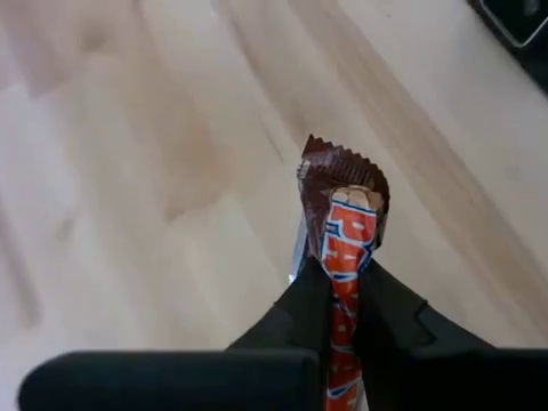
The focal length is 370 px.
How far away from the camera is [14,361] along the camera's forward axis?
21.7 cm

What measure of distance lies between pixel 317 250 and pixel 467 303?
134 millimetres

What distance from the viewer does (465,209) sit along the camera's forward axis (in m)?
0.19

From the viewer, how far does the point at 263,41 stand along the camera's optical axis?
236mm

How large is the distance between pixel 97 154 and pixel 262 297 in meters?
0.14

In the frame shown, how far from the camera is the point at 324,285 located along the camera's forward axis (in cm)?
8.5

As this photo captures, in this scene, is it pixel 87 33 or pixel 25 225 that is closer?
pixel 25 225

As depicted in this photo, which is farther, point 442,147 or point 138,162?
point 138,162

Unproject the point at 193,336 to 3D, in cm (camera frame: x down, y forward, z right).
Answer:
(7.1, 20.4, -4.3)

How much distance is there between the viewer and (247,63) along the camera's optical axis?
23.4cm

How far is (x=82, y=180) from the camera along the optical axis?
0.23m

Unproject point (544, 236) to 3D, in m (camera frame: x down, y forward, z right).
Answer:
(0.017, 0.184, 0.144)

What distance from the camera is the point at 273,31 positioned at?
9.29 inches

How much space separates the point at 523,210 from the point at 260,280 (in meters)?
0.15

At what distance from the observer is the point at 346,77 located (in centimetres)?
22.1

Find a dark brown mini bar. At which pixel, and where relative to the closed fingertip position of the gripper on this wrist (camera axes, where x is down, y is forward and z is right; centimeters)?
(344, 211), offset (-1.9, -1.7, -0.2)

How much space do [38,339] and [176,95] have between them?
0.16m

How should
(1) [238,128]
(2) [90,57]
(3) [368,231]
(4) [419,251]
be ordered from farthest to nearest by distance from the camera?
(2) [90,57], (1) [238,128], (4) [419,251], (3) [368,231]
